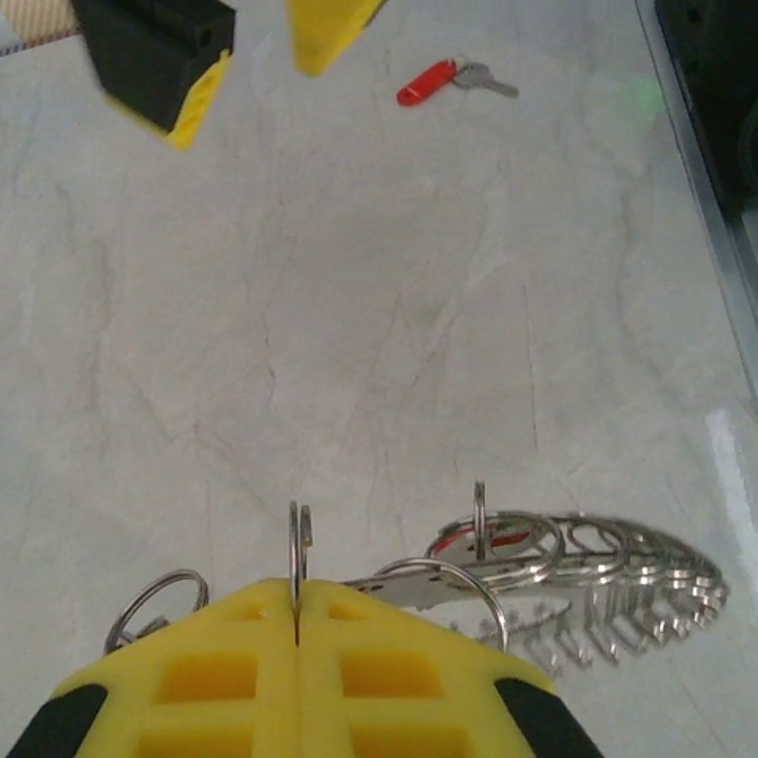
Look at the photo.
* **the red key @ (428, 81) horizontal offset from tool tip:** 0.098 m right
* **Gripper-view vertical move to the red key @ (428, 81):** Up
